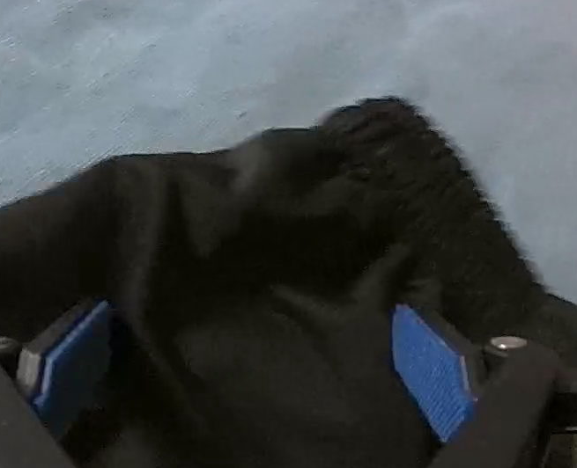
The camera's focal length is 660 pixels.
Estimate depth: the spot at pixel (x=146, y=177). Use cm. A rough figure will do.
16 cm
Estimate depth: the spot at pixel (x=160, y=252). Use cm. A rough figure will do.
15 cm
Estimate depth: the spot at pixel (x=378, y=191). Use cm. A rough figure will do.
18 cm
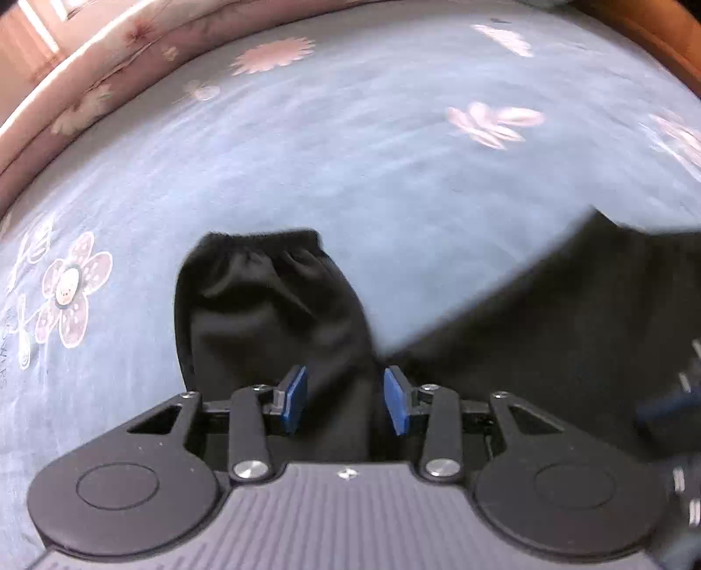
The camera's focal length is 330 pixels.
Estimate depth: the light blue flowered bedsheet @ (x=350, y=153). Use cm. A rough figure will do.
30 cm
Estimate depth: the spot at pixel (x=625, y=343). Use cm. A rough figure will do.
18 cm
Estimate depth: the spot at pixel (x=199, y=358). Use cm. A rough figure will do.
18 cm
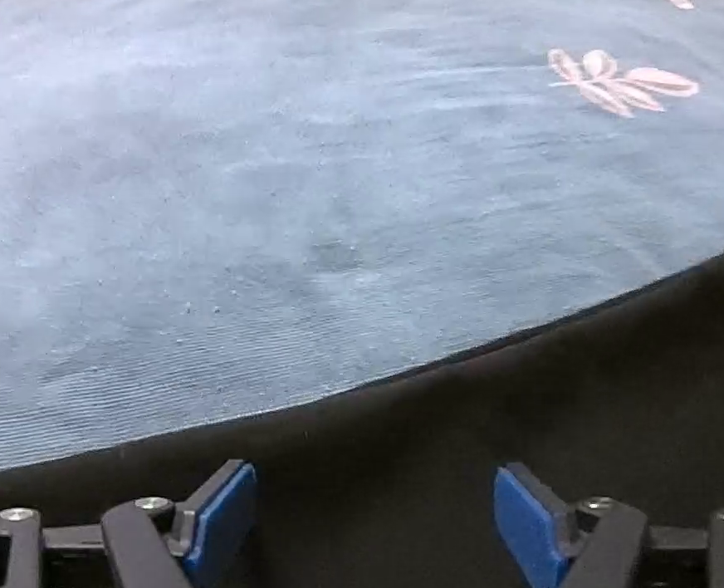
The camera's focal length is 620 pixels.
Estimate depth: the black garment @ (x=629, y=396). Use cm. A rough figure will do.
20 cm
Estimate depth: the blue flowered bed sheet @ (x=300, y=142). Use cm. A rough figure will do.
28 cm
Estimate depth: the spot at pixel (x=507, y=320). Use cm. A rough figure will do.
22 cm
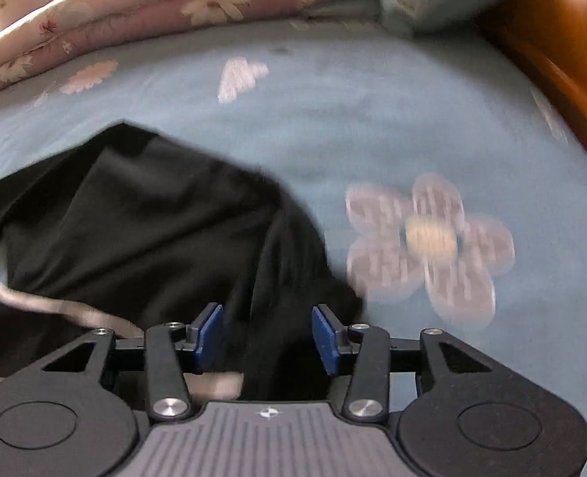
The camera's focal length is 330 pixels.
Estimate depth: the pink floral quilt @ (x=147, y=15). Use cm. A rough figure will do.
62 cm
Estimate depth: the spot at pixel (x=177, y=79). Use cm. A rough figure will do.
49 cm
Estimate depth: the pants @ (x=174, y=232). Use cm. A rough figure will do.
28 cm
